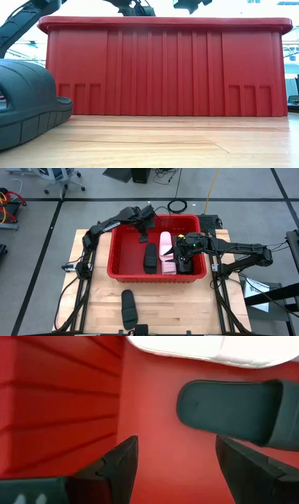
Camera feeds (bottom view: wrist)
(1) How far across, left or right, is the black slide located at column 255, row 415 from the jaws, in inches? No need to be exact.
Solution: It comes to 5 in to the right.
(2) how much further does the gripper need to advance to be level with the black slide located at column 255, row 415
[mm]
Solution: Roughly 116 mm.
